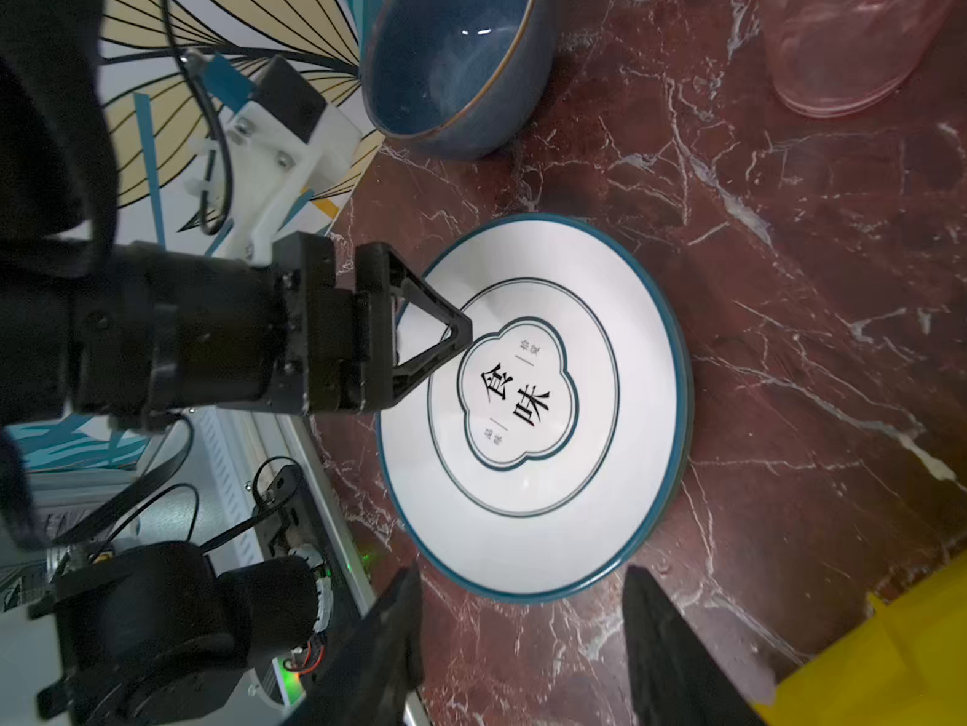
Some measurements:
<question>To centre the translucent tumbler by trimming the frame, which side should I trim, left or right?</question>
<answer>Left</answer>
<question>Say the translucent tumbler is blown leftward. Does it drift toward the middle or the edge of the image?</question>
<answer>The middle</answer>
